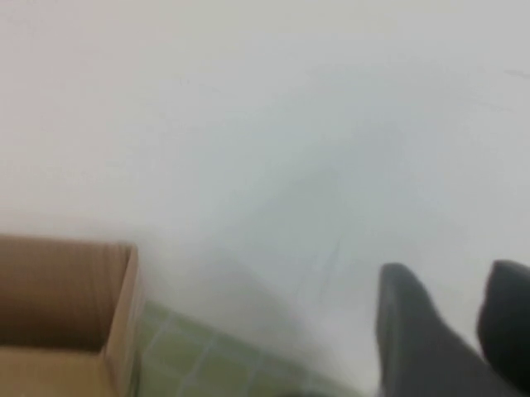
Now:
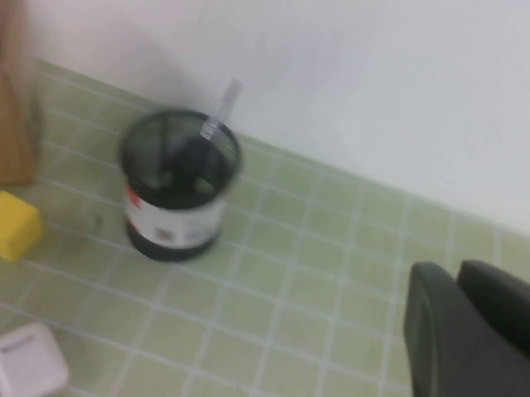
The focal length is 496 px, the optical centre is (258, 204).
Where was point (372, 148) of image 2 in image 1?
out of view
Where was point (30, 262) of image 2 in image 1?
out of view
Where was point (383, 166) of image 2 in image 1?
out of view
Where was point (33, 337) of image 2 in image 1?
out of view
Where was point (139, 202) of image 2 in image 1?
out of view
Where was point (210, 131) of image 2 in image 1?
out of view
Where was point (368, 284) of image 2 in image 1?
out of view
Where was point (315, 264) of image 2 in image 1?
out of view
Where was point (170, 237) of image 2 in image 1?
out of view
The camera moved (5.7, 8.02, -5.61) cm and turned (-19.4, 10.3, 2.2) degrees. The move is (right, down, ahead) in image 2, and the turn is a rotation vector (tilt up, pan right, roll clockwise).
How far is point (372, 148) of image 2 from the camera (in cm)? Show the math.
Match in image 1: out of view, so can't triangulate
Depth by eye ≈ 49.4 cm
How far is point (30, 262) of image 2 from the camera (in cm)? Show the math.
Match in image 1: out of view, so can't triangulate
Depth by eye ≈ 40.8 cm
